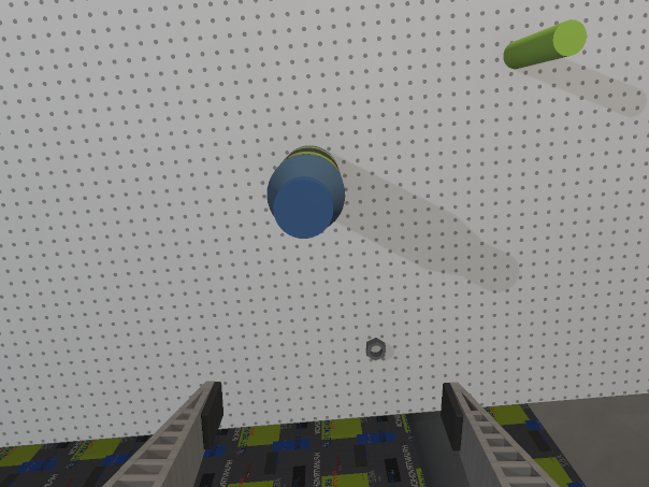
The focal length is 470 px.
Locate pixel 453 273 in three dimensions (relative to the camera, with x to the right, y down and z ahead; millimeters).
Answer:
(110, 26, 400)

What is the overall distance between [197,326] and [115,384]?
0.311ft

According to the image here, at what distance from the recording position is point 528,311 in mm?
409

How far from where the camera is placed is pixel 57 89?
36.0cm

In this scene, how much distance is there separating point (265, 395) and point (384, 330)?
122mm

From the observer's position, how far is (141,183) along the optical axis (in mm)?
378

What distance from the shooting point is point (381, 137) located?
37.0 centimetres

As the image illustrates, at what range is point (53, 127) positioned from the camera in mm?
367

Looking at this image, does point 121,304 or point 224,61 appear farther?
point 121,304

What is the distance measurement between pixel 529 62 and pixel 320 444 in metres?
0.712

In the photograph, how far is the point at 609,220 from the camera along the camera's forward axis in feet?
1.275

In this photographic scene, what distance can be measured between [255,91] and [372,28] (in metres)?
0.099

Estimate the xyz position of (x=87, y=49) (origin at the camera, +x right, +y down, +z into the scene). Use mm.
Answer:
(-175, -143, 353)

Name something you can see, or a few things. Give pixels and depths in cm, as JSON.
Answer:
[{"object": "cylinder", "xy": [546, 45], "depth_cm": 28.8}, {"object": "nut", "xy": [376, 354], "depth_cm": 41.4}, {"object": "bottle", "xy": [306, 195], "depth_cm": 23.5}]

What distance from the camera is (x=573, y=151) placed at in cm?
37.4

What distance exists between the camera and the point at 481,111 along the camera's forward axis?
14.40 inches
